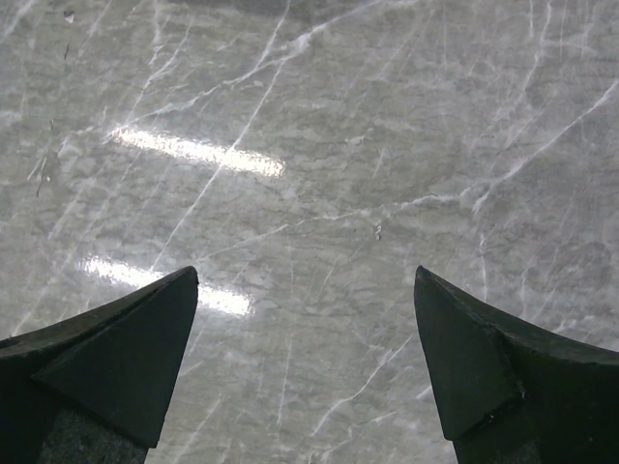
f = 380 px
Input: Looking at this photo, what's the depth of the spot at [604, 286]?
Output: The spot at [604, 286] is at a depth of 0.325 meters.
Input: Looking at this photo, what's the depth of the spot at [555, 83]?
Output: The spot at [555, 83] is at a depth of 0.326 meters.
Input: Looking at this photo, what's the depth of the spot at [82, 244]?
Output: The spot at [82, 244] is at a depth of 0.373 meters.
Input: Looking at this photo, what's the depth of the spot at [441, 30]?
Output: The spot at [441, 30] is at a depth of 0.335 meters.
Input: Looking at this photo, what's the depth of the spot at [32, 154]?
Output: The spot at [32, 154] is at a depth of 0.376 meters.
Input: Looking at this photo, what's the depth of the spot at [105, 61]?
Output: The spot at [105, 61] is at a depth of 0.367 meters.
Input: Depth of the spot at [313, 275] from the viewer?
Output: The spot at [313, 275] lies at roughly 0.350 meters from the camera.
